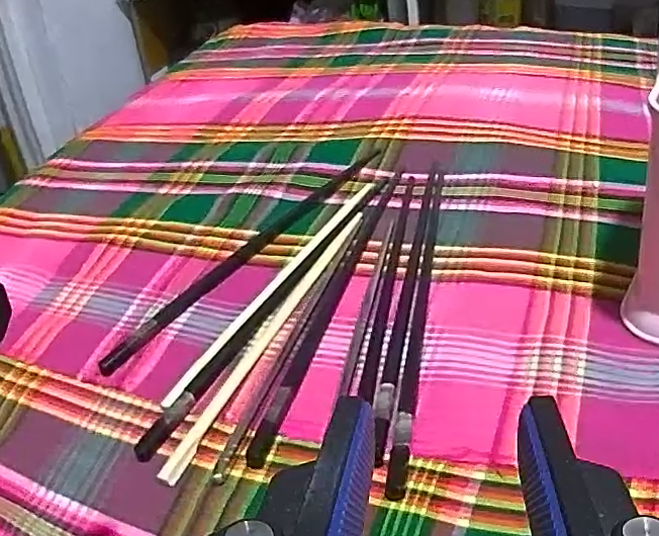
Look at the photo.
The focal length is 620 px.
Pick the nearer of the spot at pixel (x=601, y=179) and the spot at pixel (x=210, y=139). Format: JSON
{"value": "spot at pixel (x=601, y=179)"}

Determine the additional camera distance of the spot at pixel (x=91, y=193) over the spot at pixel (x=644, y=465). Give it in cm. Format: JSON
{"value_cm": 26.5}

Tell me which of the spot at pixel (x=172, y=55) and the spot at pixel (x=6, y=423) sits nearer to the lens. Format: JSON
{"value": "spot at pixel (x=6, y=423)"}

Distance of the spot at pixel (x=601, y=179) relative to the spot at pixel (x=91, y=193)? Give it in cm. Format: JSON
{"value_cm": 37.3}

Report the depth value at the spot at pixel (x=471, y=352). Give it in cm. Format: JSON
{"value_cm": 26.8}

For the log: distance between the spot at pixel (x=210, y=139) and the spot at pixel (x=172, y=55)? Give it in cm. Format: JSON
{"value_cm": 125.6}

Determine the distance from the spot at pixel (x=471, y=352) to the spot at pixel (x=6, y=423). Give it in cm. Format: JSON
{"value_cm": 23.4}

